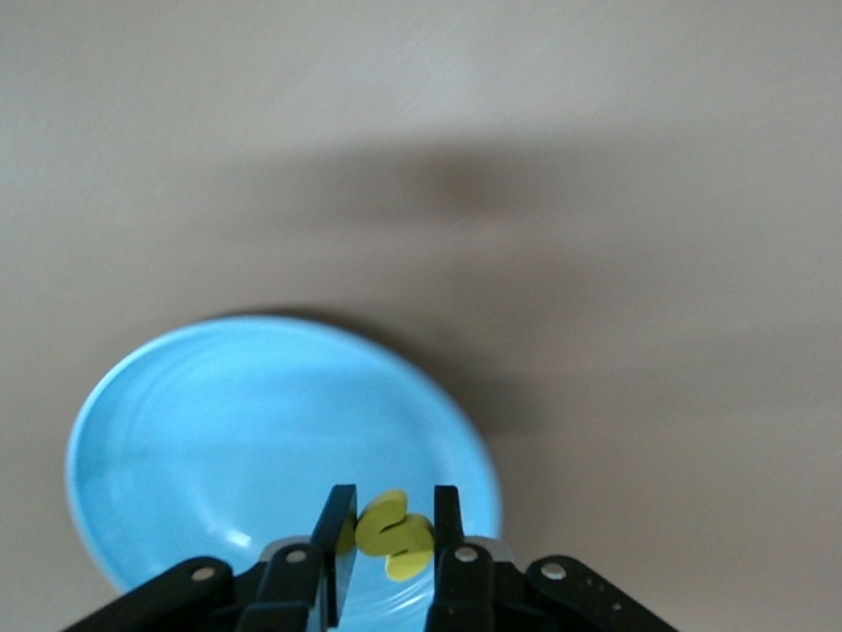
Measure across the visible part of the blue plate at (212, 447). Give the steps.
True size ≈ 17.7 cm
Opposite edges: (65, 469), (460, 413)
Size in the image = √((460 − 65)² + (469 − 413)²) = 399 px
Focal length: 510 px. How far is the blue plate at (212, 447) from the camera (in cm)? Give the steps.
Distance = focal length × true size ÷ size in the image = 510 × 17.7 ÷ 399 = 22.6 cm
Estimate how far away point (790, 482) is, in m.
0.244
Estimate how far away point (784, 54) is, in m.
0.181
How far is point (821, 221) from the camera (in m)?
0.200
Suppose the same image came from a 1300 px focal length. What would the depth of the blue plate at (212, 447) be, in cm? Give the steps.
Distance = focal length × true size ÷ size in the image = 1300 × 17.7 ÷ 399 = 57.7 cm
